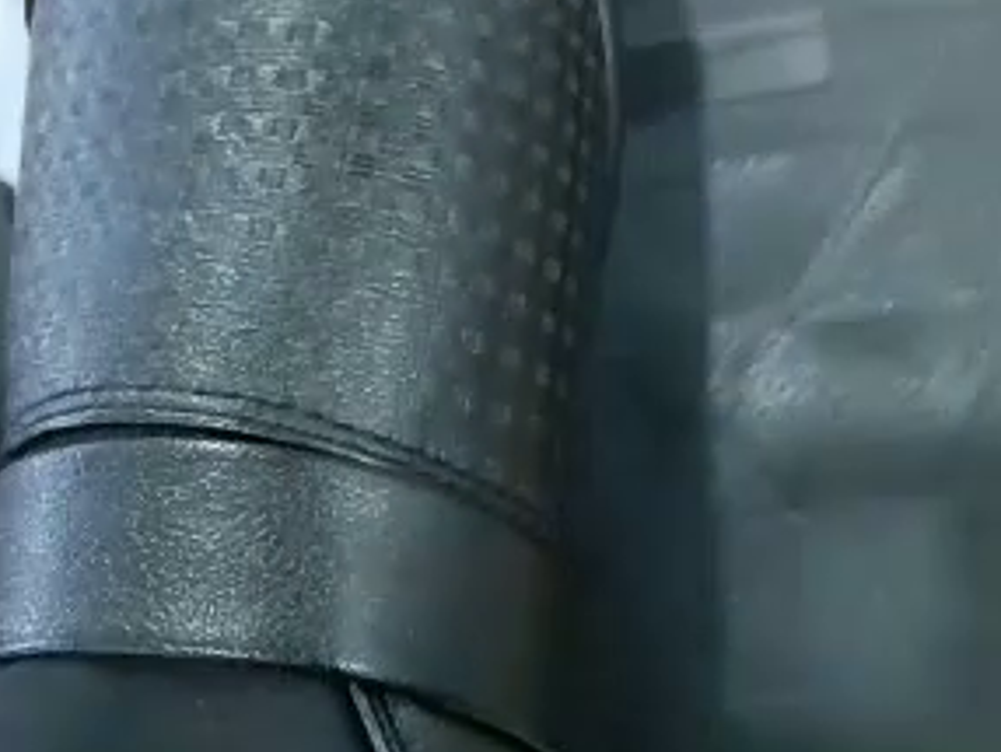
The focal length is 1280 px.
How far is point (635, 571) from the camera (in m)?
0.23
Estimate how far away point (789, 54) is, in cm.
20.5
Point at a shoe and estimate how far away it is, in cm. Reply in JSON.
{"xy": [299, 271], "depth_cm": 11.4}
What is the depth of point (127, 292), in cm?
11.3
